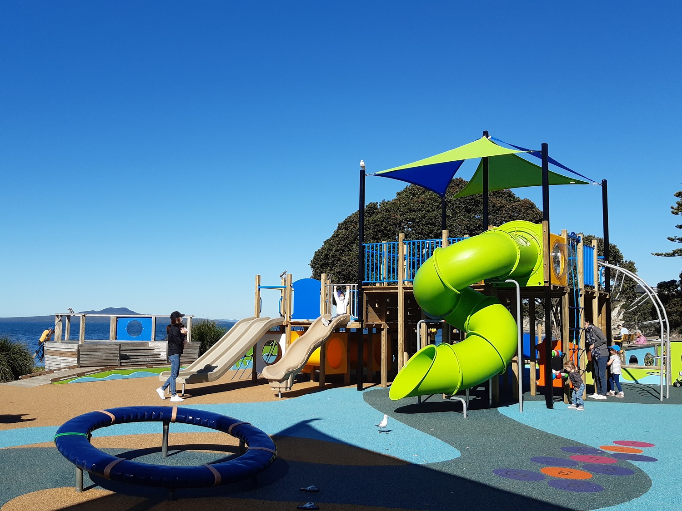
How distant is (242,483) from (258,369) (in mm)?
12008

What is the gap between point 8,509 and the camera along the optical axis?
5.39m

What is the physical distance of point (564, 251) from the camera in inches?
553

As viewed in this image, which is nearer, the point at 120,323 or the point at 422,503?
the point at 422,503

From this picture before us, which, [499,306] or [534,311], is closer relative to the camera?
[499,306]

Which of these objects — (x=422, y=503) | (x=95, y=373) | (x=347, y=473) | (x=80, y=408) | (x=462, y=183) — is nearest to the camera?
(x=422, y=503)

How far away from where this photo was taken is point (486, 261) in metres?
11.8

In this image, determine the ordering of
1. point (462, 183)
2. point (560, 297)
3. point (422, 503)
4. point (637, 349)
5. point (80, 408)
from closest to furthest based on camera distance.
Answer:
1. point (422, 503)
2. point (80, 408)
3. point (560, 297)
4. point (637, 349)
5. point (462, 183)

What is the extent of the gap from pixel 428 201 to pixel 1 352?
3098 cm

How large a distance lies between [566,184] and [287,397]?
34.6ft

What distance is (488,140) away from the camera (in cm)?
1580

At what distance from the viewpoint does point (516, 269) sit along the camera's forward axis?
12.9 metres

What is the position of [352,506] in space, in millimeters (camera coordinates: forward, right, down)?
(5848, 106, 2382)

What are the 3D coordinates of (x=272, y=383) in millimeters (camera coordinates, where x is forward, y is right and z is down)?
(14423, -1628, 3022)

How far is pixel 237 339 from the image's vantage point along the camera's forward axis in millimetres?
16365

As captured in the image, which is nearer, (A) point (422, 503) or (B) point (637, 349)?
(A) point (422, 503)

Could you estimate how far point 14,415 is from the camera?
10415 mm

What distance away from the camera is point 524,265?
13129 mm

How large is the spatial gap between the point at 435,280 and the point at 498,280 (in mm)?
2346

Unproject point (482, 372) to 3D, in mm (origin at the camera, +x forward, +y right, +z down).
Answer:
(11798, 2649, 2211)

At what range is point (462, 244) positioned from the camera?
1182 cm

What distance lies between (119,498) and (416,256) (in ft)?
35.4

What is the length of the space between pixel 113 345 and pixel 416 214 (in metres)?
25.6
